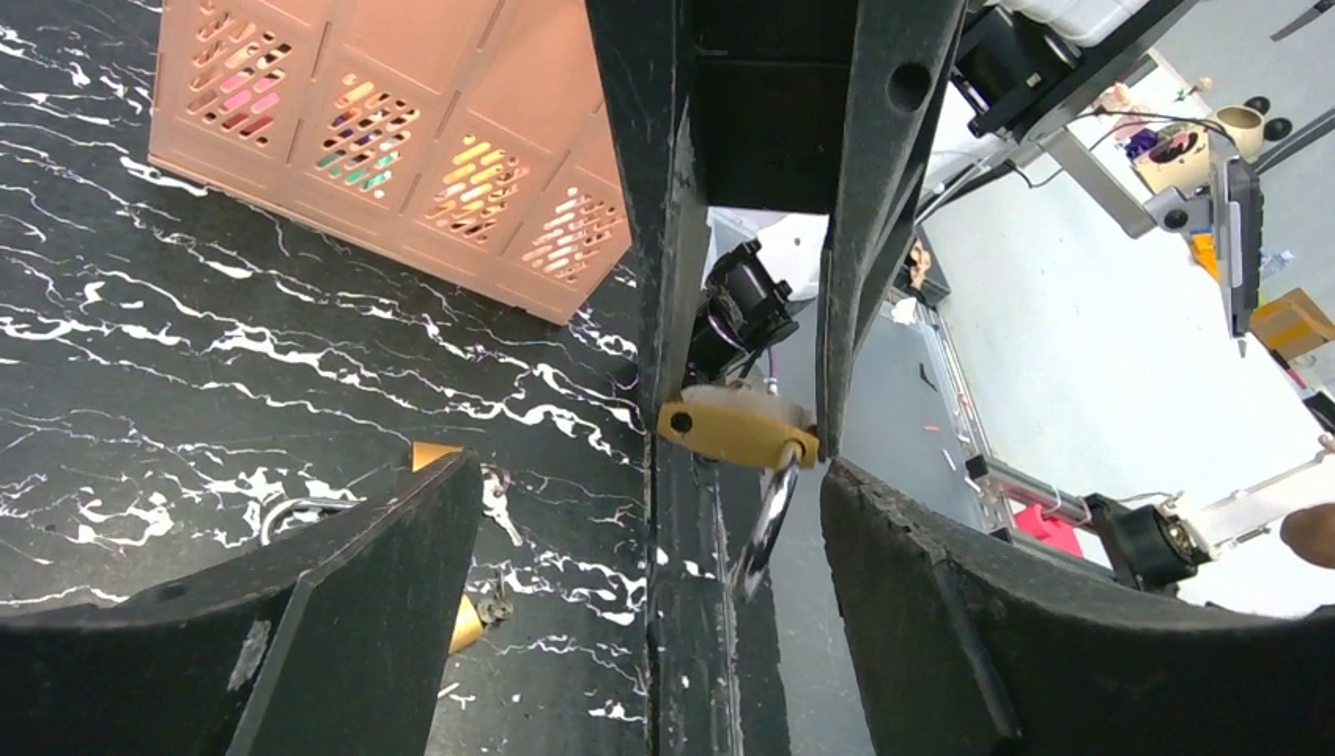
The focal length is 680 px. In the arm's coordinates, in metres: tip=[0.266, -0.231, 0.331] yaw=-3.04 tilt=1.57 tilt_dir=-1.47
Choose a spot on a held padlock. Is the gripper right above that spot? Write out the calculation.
Held padlock: at (737, 429)
Going straight down, the gripper lands at: (312, 737)
Gap right in the image ≈ 0.017 m
Gap up in the image ≈ 0.008 m
Image right, in the arm's axes = (cos(yaw), sin(yaw)) = (cos(-3.04), sin(-3.04)) = (-0.995, -0.101)
Image up, in the arm's axes = (-sin(yaw), cos(yaw)) = (0.101, -0.995)
Move = gap right × image right + gap up × image up = 0.017 × (-0.995, -0.101) + 0.008 × (0.101, -0.995) = (-0.016, -0.010) m
New position = tip + move = (0.266, -0.231) + (-0.016, -0.010) = (0.250, -0.241) m
Distance to move = √((-0.016)² + (-0.010)²) = 0.019 m
Lined up (within 0.02 m)? 0.019 < 0.02, so yes
